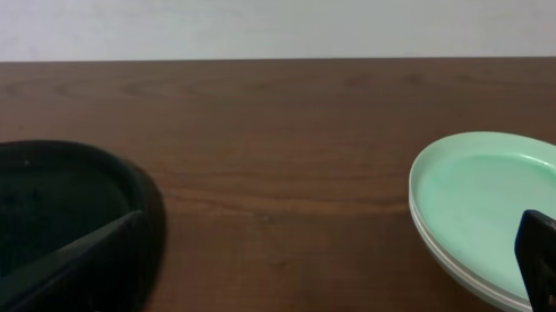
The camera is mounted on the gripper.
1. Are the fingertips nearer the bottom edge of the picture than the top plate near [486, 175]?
Yes.
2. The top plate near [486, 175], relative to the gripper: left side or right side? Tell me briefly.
I'd say right.
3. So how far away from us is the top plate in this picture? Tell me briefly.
It's 13.6 inches away.
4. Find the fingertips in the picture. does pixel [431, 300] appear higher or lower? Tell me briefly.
In the picture, pixel [431, 300] appears lower than the fingertips.
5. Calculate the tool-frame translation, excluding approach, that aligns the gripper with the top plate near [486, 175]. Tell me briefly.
It's 5.8 inches right and 5.1 inches down.
